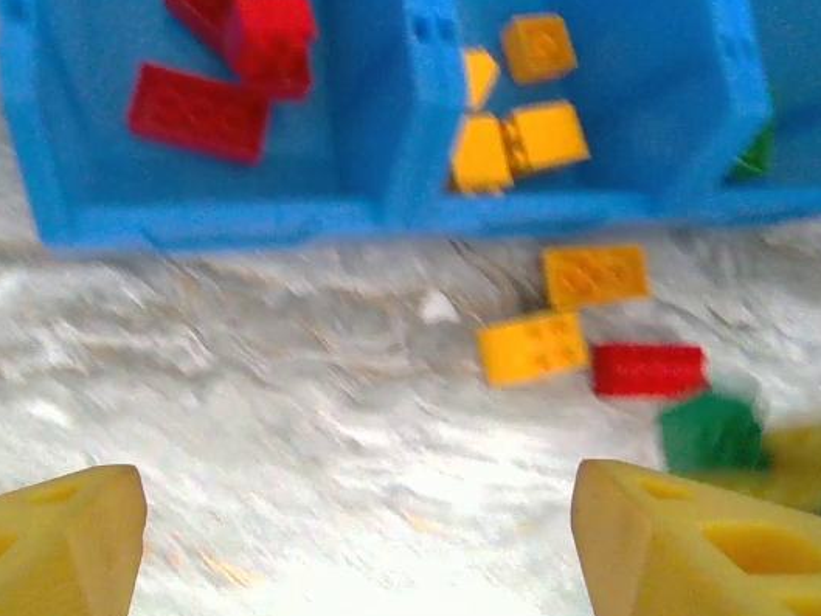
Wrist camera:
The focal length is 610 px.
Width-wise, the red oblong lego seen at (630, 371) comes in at thirty millimetres.
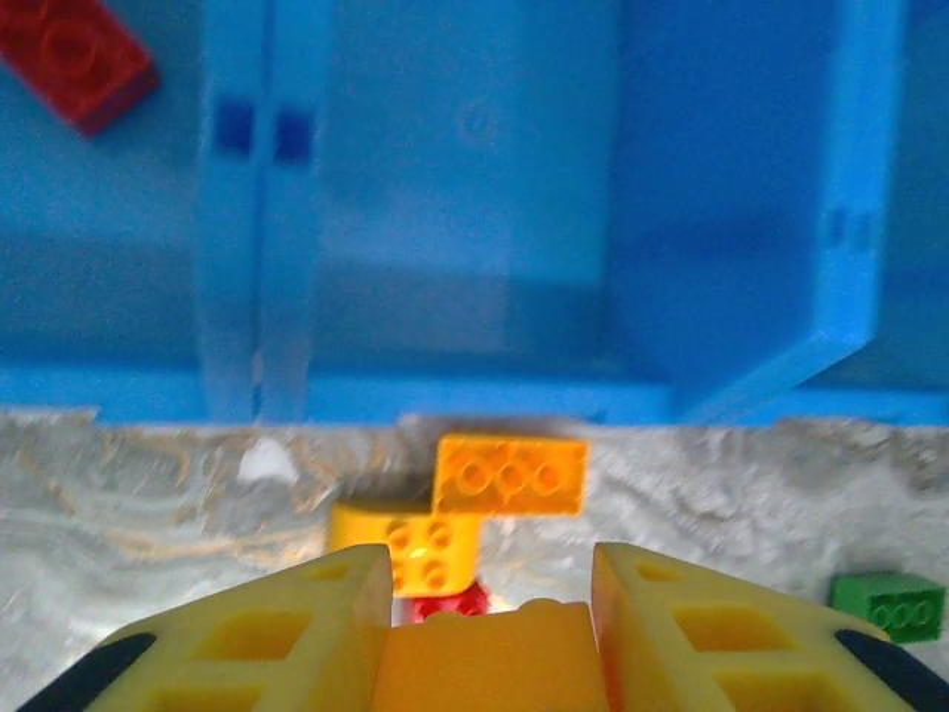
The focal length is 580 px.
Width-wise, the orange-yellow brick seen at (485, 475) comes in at thirty-one millimetres.
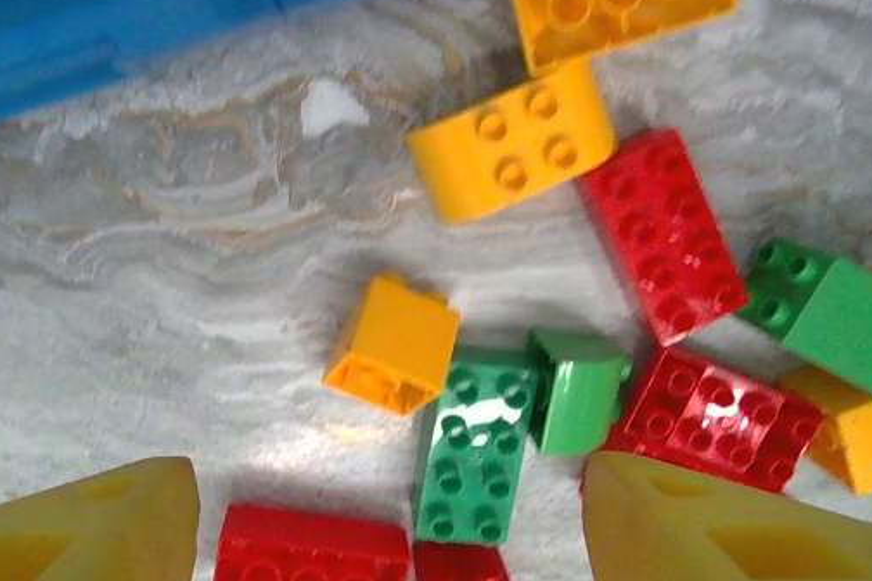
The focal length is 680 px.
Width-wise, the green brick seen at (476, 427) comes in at thirty-two millimetres.
